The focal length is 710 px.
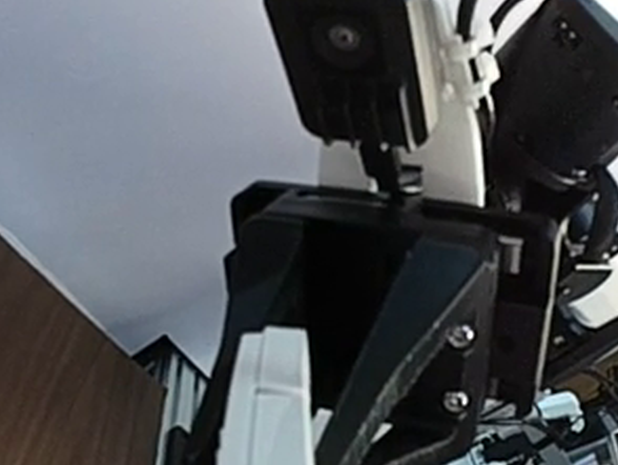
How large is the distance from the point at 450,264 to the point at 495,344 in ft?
0.162

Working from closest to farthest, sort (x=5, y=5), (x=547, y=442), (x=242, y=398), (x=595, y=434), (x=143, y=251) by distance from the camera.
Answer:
(x=242, y=398) < (x=5, y=5) < (x=143, y=251) < (x=595, y=434) < (x=547, y=442)

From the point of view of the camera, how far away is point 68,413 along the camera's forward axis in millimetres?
572

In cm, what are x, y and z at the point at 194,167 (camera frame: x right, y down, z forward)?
(-11.1, -6.4, 68.2)

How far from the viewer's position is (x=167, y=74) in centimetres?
64.1

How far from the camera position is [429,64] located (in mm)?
170

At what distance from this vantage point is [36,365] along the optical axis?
0.575 m

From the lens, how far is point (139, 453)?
2.062 feet

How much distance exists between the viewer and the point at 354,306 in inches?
8.11

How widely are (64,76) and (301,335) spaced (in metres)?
0.555

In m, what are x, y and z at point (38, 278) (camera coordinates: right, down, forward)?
(-0.262, 0.042, 0.654)

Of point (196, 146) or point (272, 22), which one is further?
point (196, 146)

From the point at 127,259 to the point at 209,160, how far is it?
14.0 centimetres

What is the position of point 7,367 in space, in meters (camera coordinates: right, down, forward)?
(-0.249, 0.107, 0.540)

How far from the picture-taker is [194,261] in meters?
0.729

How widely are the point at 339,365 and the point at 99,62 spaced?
0.503 m

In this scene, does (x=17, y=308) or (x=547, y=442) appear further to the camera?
(x=547, y=442)

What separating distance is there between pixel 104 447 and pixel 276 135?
0.330m

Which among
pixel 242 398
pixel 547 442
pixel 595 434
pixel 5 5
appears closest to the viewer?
pixel 242 398

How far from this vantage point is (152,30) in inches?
24.46

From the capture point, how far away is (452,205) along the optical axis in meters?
0.214

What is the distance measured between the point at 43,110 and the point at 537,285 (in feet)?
1.844

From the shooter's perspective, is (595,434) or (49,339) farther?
(595,434)
